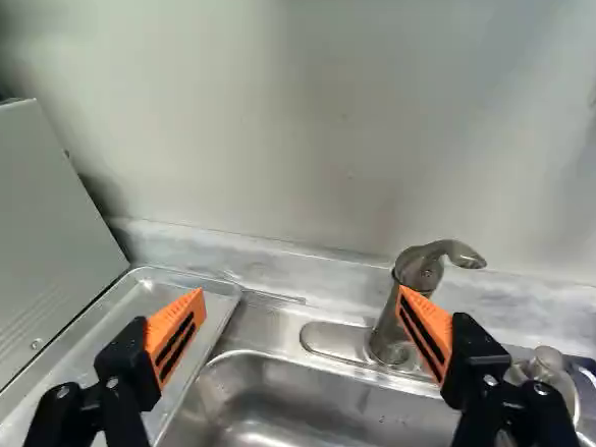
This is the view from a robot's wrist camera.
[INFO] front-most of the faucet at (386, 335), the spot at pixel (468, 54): spot at pixel (468, 54)
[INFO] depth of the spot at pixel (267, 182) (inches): 15
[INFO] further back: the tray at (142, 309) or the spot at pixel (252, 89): tray at (142, 309)
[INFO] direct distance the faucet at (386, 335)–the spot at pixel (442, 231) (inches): 7
